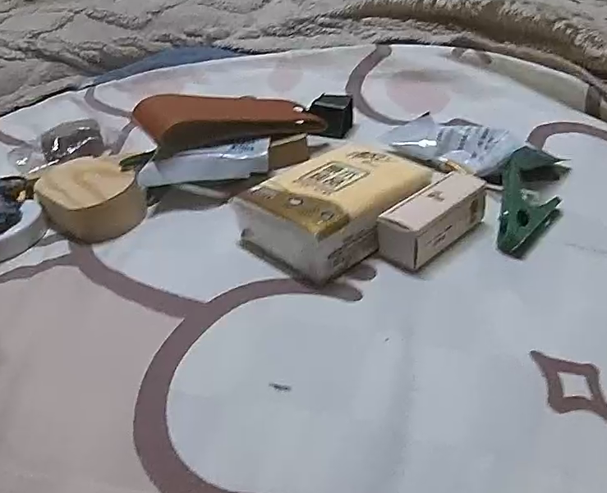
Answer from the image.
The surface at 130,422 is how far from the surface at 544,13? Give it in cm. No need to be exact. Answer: Approx. 40 centimeters.
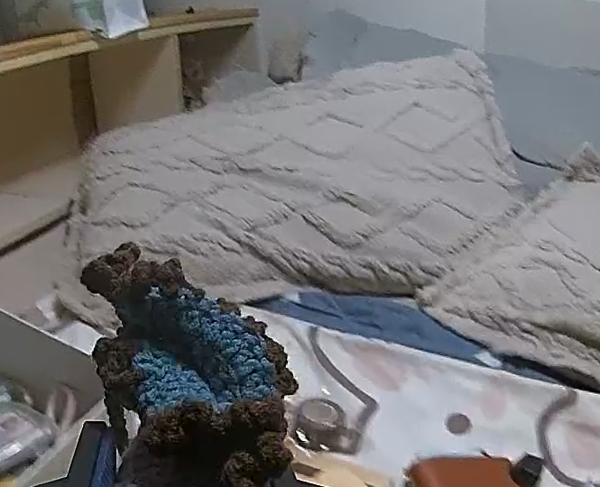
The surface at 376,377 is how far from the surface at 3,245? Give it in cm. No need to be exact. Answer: Approx. 58 centimeters.
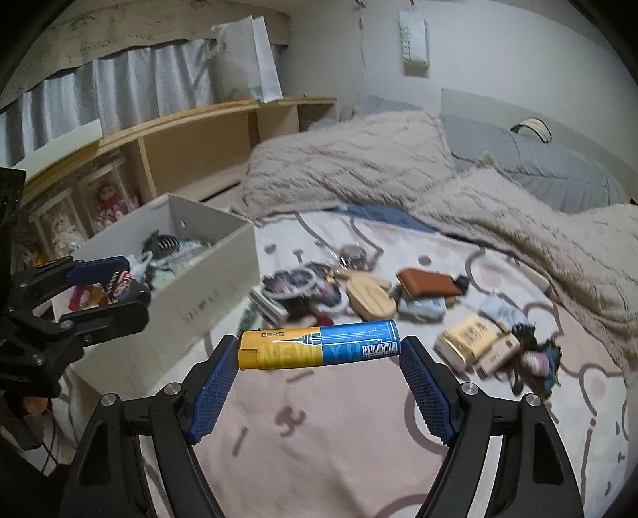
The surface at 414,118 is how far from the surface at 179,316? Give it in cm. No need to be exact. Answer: Approx. 82 centimeters.
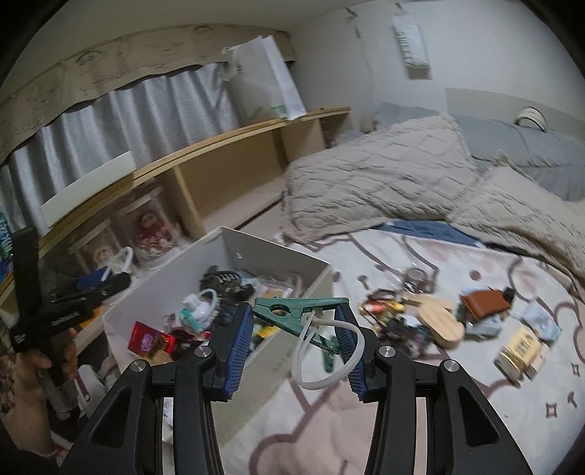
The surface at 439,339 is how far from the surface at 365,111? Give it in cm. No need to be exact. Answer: Approx. 122 centimeters.
